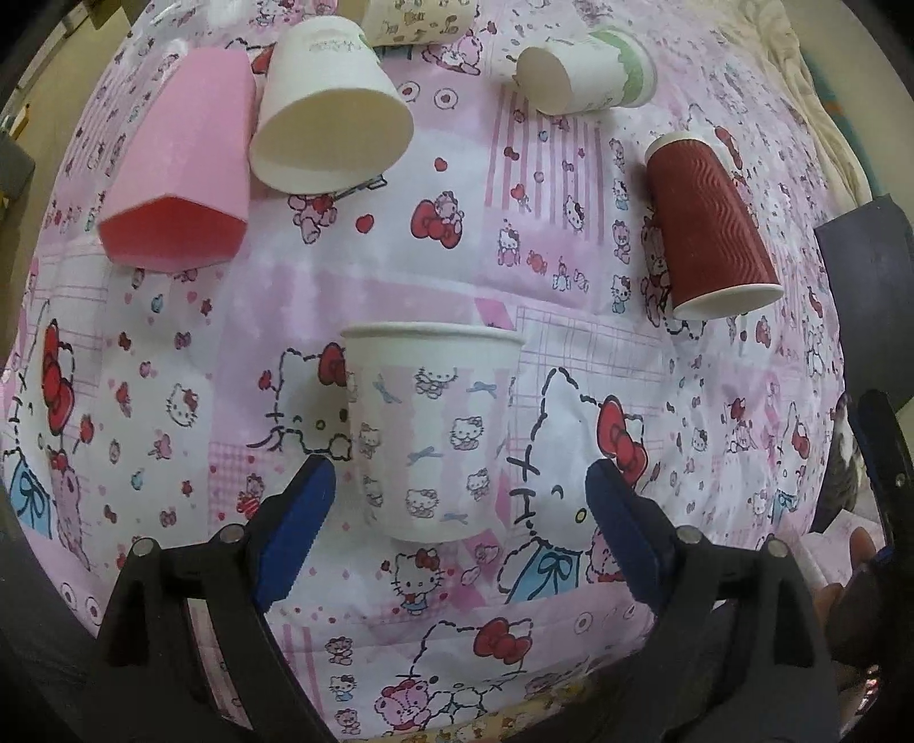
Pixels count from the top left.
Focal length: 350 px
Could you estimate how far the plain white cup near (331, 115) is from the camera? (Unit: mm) 102 millimeters
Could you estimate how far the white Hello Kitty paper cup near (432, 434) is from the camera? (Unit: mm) 102 millimeters
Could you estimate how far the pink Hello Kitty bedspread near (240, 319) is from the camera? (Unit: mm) 136 millimeters
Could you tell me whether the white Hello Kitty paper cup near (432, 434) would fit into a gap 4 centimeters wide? no
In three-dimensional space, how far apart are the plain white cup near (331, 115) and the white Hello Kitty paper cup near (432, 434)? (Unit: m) 0.122 meters
